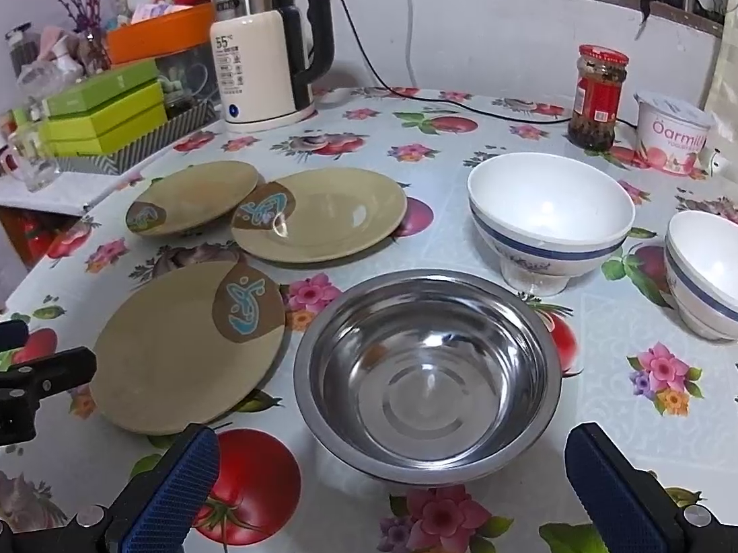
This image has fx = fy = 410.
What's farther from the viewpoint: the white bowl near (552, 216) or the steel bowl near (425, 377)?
white bowl

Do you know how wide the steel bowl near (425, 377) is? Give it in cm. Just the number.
12.8

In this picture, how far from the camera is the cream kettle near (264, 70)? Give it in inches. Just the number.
19.3

